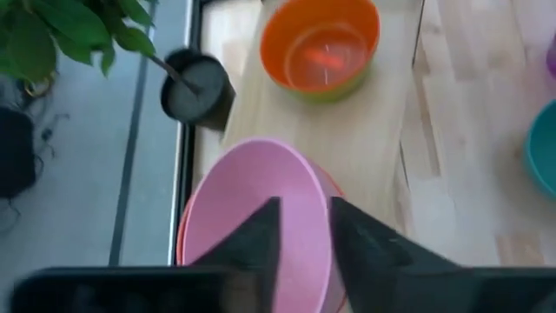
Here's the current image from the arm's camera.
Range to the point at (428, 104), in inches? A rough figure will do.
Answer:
16 in.
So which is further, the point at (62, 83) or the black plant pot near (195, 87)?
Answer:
The point at (62, 83), I'd say.
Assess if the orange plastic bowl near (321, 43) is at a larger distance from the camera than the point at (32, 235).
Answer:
no
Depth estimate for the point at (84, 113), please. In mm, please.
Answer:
Estimated at 2001 mm.
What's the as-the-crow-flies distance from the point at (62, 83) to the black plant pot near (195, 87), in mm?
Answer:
2405 mm
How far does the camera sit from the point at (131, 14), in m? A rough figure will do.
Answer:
Maybe 0.23 m.
